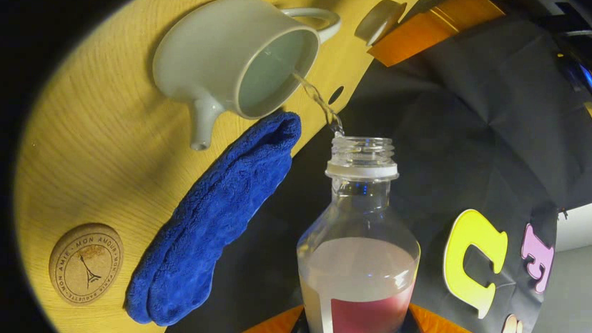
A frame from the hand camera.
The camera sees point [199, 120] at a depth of 9.9 cm.
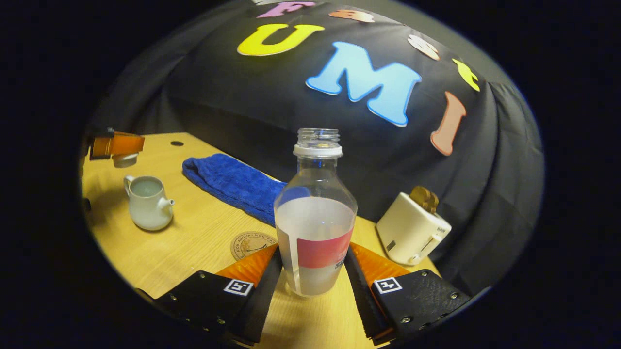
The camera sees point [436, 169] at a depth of 41.5 cm.
